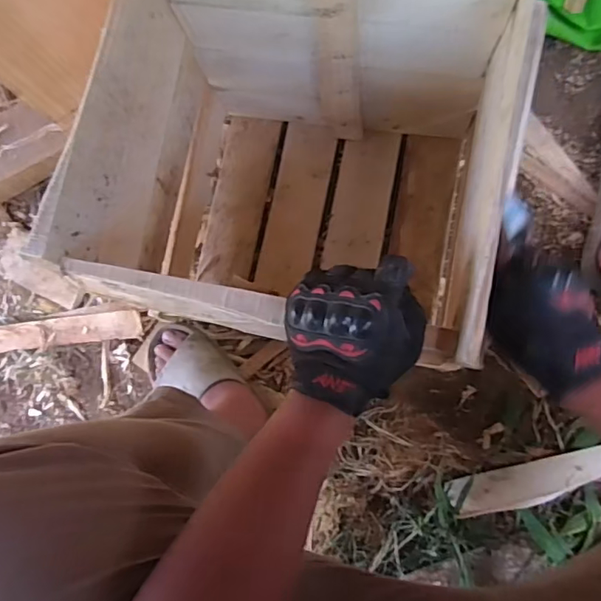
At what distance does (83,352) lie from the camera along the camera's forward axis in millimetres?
886

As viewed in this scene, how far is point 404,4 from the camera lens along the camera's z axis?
56.3 cm

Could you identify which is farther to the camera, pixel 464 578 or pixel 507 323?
pixel 464 578

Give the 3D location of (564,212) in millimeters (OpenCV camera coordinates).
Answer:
(419, -140, 829)

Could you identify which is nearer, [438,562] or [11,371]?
[438,562]

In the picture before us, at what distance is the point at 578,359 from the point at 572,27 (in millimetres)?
630

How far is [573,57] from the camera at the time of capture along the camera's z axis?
2.805 feet

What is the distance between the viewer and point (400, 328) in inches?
16.59

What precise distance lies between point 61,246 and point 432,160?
1.888 feet

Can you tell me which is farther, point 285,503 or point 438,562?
point 438,562

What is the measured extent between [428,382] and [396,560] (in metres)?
0.256

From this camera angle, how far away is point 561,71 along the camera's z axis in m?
0.851

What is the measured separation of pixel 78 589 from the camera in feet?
1.098

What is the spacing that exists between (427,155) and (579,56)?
0.305 m

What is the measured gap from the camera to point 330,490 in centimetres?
73.0

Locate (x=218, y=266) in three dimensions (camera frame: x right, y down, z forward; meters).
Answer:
(-0.136, -0.057, 0.864)

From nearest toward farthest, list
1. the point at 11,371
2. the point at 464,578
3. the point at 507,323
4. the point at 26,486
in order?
the point at 26,486 → the point at 507,323 → the point at 464,578 → the point at 11,371

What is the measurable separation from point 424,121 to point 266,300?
0.475m

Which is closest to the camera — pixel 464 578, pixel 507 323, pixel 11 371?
pixel 507 323

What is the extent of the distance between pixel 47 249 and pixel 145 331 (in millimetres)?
378

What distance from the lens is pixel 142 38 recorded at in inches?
23.68

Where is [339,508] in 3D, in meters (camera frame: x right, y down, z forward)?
(0.055, 0.296, 0.746)

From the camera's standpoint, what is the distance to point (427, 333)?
17.59 inches
